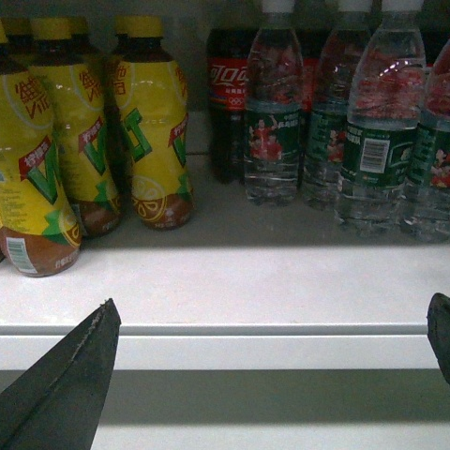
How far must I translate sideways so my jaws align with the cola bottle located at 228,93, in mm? 17 to the left
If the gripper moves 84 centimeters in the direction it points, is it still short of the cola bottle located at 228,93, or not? nope
